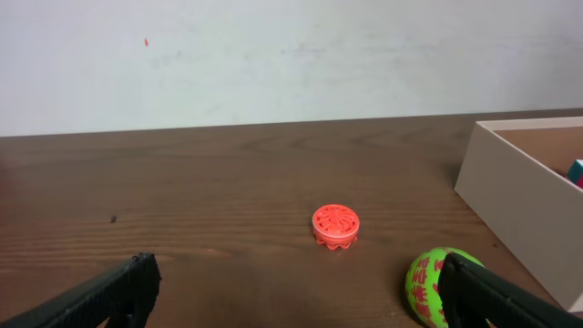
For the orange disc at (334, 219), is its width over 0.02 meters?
yep

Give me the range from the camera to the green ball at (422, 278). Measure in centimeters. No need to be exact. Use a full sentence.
The green ball at (422, 278) has a depth from the camera of 23 centimeters.

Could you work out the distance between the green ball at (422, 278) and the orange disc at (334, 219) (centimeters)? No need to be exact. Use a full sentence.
The real-world distance between the green ball at (422, 278) and the orange disc at (334, 219) is approximately 12 centimeters.

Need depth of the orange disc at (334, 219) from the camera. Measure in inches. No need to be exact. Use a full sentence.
Measured from the camera, the orange disc at (334, 219) is 13 inches away.

